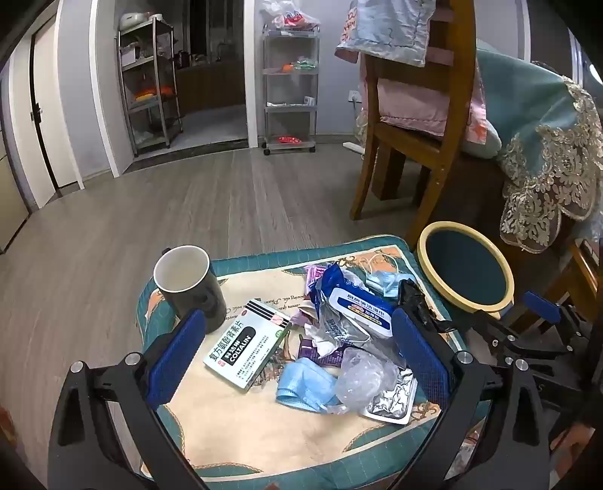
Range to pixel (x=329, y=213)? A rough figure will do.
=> The depth is 951 mm.
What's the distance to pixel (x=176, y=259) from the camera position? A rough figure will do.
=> The depth is 292 mm.
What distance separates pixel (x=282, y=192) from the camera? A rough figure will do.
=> Looks like 1069 mm.
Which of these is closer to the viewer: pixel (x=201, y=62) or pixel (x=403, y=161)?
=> Closer: pixel (x=403, y=161)
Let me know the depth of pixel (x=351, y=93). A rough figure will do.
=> About 1409 mm.
